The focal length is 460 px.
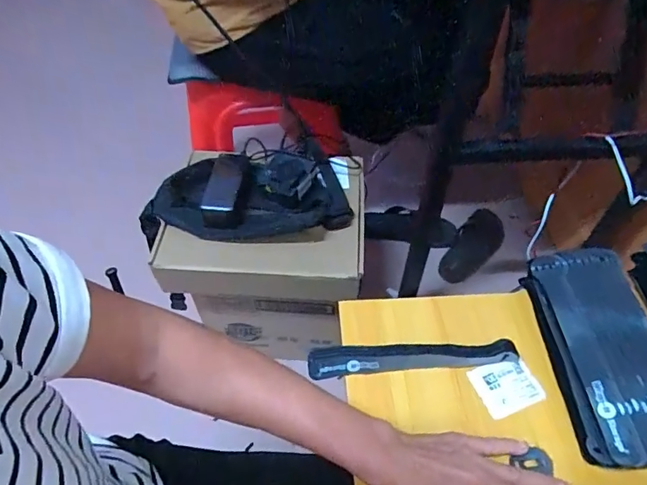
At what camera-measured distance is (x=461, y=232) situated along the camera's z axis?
3.801 ft

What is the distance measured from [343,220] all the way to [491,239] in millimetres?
539

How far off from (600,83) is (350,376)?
543 millimetres

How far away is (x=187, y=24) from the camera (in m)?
0.73

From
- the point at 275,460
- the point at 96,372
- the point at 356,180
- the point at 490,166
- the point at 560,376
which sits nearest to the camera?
the point at 96,372

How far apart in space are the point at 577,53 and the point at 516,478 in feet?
1.75

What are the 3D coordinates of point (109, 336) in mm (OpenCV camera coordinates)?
(-148, 65, 320)

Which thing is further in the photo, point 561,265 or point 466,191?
point 466,191

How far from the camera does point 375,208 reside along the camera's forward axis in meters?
1.24

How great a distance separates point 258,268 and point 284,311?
173 millimetres

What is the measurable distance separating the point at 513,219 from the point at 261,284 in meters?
0.78

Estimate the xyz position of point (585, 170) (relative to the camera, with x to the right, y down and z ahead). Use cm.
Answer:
(43.0, -11.9, 73.8)

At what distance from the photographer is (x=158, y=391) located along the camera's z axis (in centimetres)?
34.4

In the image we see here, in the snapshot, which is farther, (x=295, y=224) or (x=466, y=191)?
(x=466, y=191)

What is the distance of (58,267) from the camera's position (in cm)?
28.0

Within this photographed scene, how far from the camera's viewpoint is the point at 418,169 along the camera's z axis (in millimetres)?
1138

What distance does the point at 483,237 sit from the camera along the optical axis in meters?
1.14

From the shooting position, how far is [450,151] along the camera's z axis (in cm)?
108.1

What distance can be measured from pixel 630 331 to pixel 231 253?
529mm

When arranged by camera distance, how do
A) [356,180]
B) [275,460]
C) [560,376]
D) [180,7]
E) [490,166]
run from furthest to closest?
1. [490,166]
2. [356,180]
3. [180,7]
4. [275,460]
5. [560,376]

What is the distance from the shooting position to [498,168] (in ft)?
3.75

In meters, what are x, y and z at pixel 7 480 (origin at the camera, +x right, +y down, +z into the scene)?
(-0.146, 0.110, 0.216)

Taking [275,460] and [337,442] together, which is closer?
[337,442]
